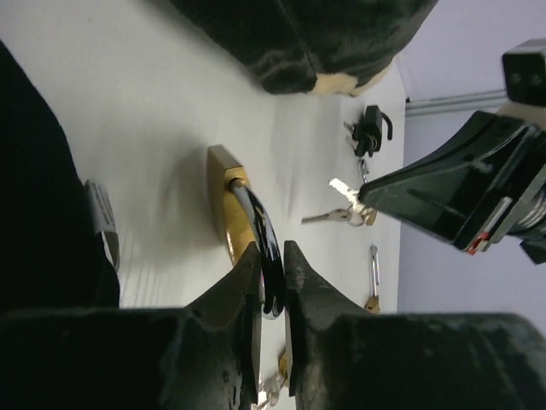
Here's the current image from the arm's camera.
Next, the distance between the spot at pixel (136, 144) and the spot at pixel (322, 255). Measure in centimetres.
roughly 26.0 centimetres

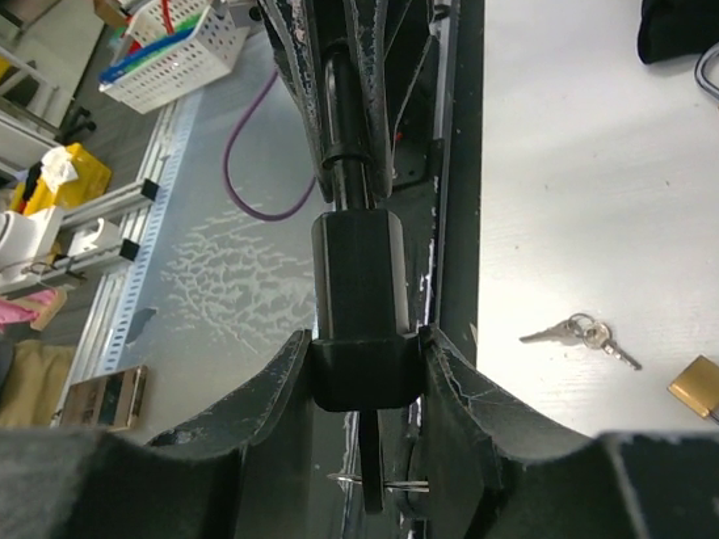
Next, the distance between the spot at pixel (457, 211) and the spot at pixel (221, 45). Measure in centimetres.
roughly 55.1 centimetres

